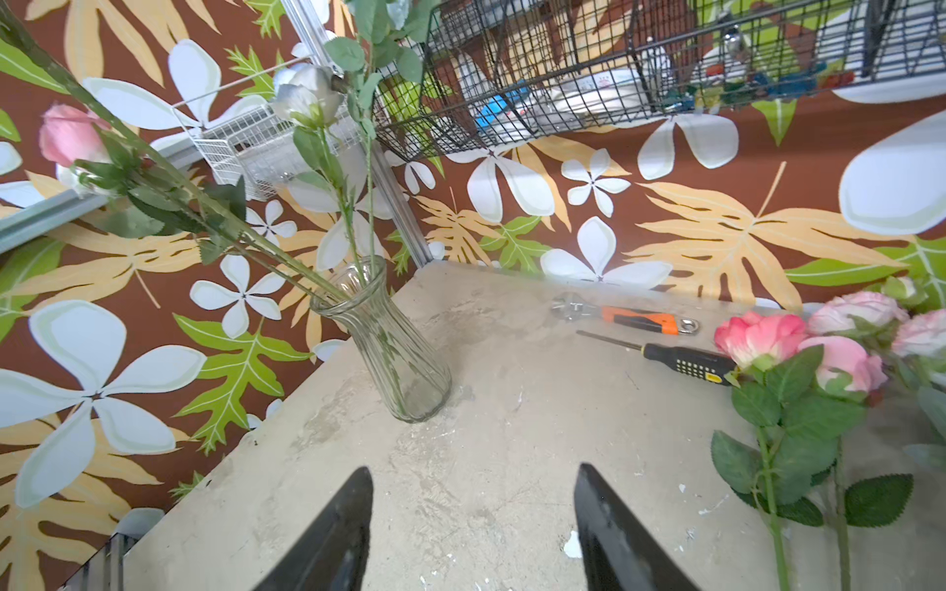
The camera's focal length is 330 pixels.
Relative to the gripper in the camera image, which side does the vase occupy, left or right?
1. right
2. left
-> 2
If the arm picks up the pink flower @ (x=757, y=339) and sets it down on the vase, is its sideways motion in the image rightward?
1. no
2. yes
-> 1
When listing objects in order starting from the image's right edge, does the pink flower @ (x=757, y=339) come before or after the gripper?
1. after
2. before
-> 2
